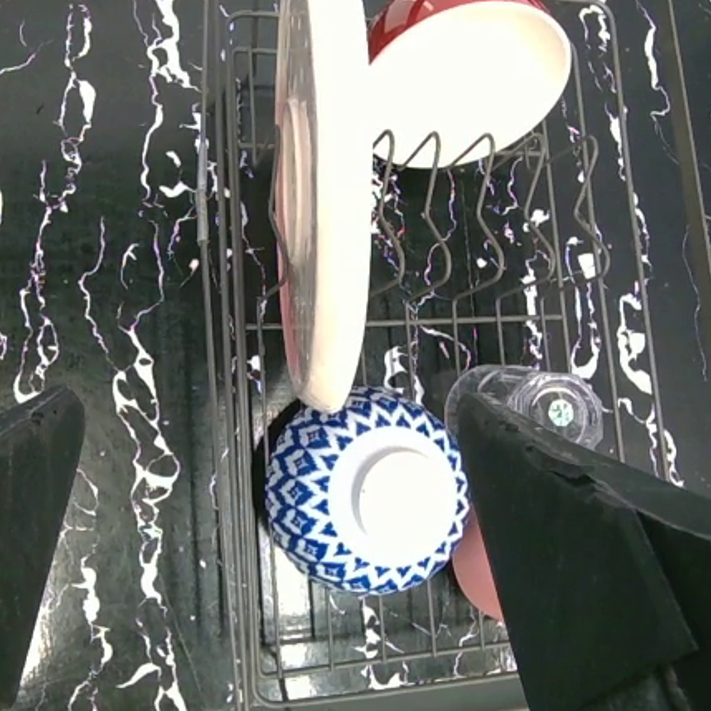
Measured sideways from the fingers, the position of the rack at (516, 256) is 159 millimeters right.
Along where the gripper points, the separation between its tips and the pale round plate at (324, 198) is 75 millimeters.
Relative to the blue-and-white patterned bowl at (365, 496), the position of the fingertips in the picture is higher.
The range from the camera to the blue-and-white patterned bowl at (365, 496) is 310 millimeters.
